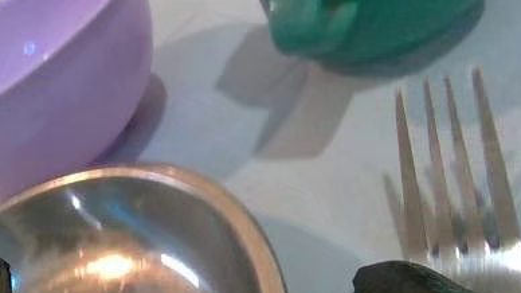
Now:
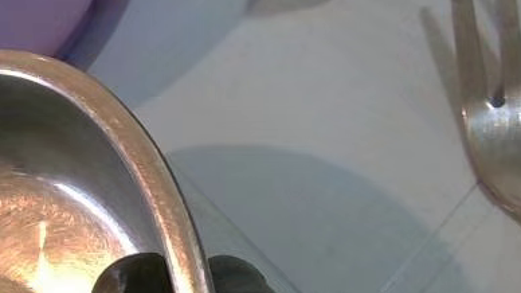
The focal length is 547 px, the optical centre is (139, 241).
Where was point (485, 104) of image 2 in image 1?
[426, 254]
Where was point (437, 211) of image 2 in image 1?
out of view
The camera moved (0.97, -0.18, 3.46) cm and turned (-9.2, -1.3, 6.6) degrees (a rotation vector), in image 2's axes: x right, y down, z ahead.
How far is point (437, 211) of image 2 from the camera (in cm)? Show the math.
In image 1: out of view, so can't triangulate
Depth ≈ 10.4 cm
